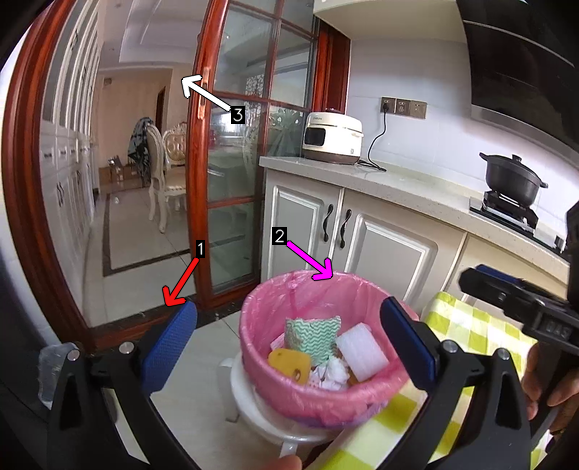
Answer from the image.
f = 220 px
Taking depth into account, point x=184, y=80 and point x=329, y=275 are four hundred eighty centimetres apart.
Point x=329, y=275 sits thirty-seven centimetres from the camera.
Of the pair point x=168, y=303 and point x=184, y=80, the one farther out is point x=184, y=80.
